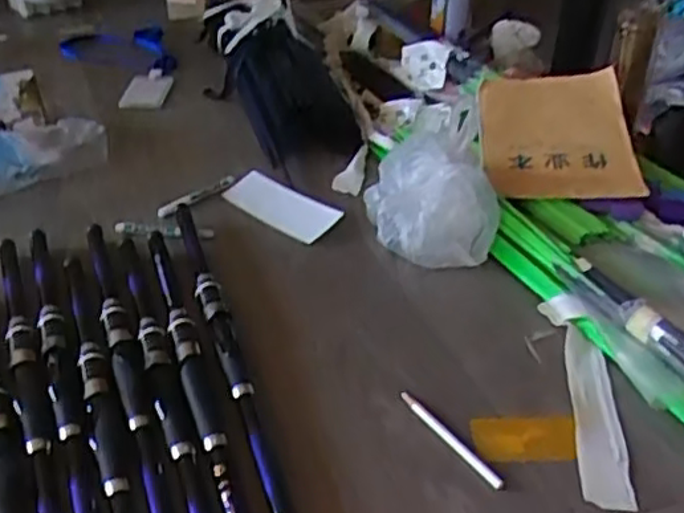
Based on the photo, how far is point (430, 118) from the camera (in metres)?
1.137

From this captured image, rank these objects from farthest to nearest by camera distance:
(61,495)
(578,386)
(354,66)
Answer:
(354,66) → (578,386) → (61,495)

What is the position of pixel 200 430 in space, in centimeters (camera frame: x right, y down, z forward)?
(-12.1, 14.8, 65.9)

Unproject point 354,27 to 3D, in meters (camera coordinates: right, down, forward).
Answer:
(0.023, -0.441, 1.523)

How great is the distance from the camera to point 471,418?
2.363ft

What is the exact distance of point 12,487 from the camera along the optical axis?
60.3 centimetres

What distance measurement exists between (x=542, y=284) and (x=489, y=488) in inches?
11.09

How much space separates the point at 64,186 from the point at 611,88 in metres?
0.773

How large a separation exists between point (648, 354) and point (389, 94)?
673mm

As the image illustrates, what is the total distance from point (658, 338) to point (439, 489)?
257mm

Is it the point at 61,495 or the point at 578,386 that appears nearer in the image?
the point at 61,495

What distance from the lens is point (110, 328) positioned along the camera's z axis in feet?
2.528

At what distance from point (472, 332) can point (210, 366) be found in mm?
284

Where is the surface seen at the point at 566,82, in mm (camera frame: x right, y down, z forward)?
(320, -248, 1144)

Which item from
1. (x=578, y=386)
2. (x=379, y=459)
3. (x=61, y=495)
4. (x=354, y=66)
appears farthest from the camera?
(x=354, y=66)

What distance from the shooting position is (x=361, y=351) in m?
0.792

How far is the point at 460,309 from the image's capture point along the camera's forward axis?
85.8 centimetres

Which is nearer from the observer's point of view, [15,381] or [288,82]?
[15,381]

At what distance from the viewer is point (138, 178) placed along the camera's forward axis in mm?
1124

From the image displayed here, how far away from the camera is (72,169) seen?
1.079 meters

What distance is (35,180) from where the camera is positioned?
104.1cm

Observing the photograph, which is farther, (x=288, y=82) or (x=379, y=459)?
(x=288, y=82)

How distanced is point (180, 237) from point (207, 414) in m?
0.333
